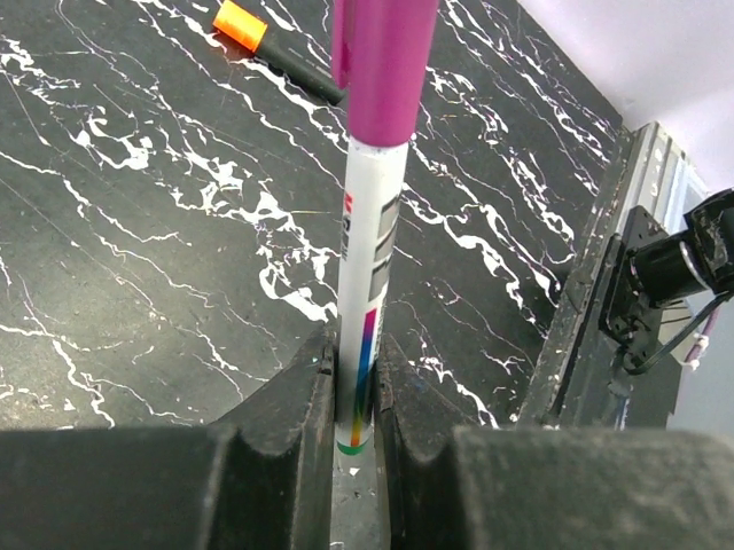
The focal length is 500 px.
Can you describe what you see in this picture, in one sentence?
My dark gripper is holding a white marker upright by its lower end above a black marble-patterned surface, with another marker-like object lying behind it and some mechanical equipment at the right.
The spot at (319, 327) vs the spot at (623, 160): is the first one nearer the camera?
Yes.
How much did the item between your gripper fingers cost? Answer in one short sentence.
I can't tell its price from the photo.
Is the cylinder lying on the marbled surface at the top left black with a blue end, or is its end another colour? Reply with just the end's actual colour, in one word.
Orange
What's the range from the camera to the magenta cap seen at (390, 69), in cm?
7.0 cm.
Which of the two, the black pen seen at (281, 57) or the white pen seen at (373, 252), is further from the camera?
The black pen.
